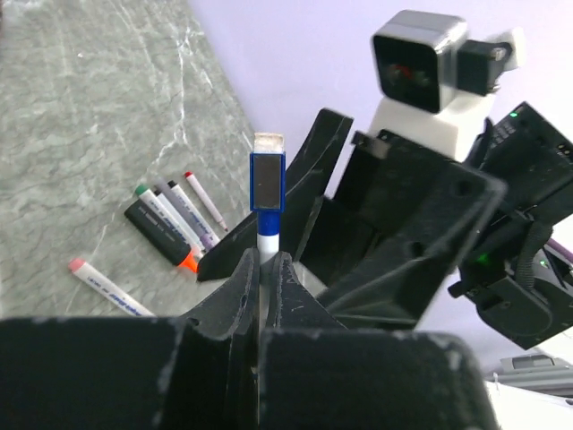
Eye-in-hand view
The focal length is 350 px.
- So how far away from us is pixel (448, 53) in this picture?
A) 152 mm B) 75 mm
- A)
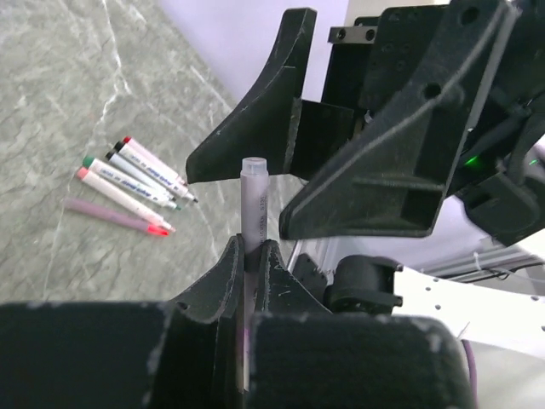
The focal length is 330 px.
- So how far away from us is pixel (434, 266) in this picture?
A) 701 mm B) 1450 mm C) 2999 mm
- A)
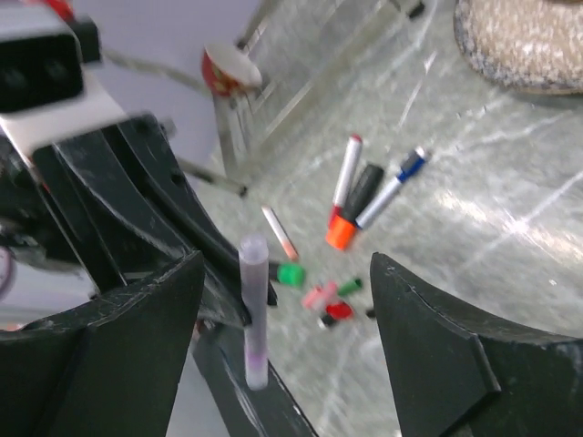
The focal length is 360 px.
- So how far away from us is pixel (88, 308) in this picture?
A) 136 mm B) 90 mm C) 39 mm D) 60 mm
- B)
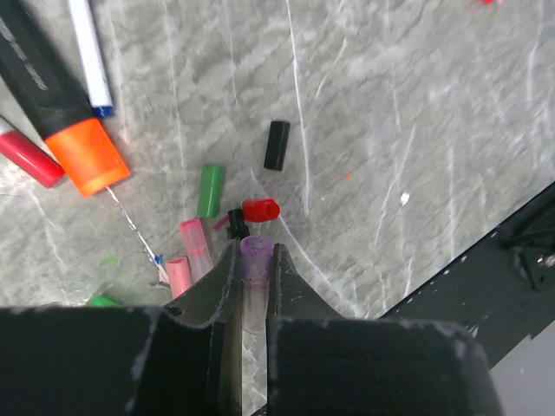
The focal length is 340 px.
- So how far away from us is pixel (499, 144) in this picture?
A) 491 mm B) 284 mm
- B)
